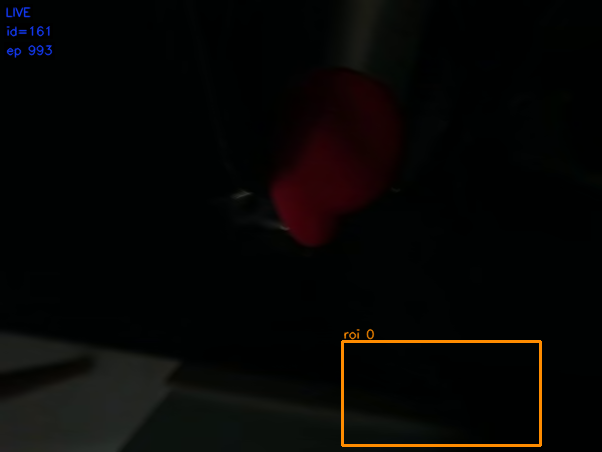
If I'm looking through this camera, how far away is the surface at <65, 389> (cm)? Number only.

82

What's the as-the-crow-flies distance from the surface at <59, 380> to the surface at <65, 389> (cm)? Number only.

3

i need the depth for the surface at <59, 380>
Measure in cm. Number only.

80

